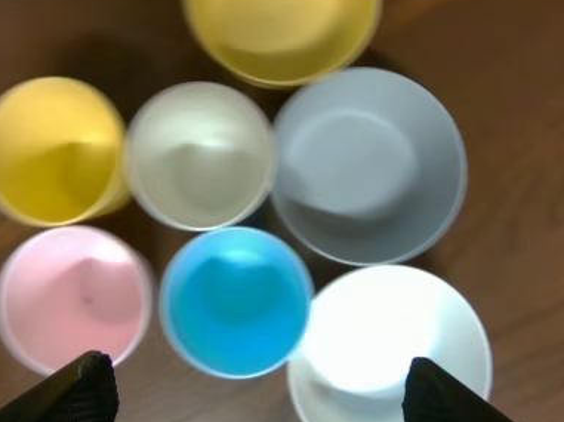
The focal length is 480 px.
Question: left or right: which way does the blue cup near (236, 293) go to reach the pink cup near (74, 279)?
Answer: Left.

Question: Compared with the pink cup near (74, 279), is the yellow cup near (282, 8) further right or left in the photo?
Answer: Right.

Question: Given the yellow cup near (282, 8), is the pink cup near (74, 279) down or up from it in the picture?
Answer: Down.

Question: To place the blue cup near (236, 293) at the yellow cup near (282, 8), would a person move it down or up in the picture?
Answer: Up.

